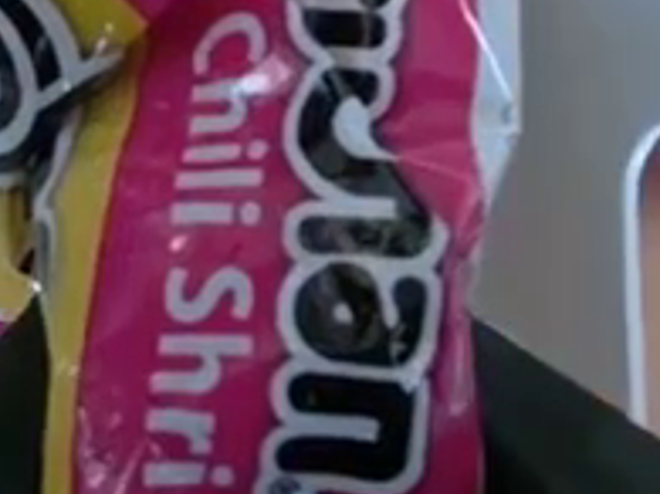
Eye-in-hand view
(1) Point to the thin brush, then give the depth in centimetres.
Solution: Not in the image
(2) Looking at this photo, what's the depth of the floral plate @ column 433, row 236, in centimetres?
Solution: Not in view
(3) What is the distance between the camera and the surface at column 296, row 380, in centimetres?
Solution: Approx. 6.8 cm
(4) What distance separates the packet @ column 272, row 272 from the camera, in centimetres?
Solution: Approx. 6.9 cm
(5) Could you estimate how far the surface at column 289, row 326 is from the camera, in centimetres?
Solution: Approx. 6.8 cm
